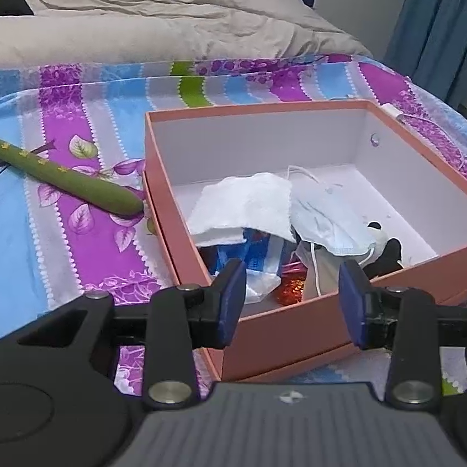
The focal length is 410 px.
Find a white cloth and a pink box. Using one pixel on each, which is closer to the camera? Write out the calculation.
White cloth: pixel (255, 201), depth ≈ 42.7 cm
Pink box: pixel (452, 234), depth ≈ 50.0 cm
Comparison: 42.7 < 50.0
Closer to the camera: white cloth
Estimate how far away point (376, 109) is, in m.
0.607
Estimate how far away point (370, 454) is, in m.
0.046
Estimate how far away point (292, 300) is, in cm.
40.5
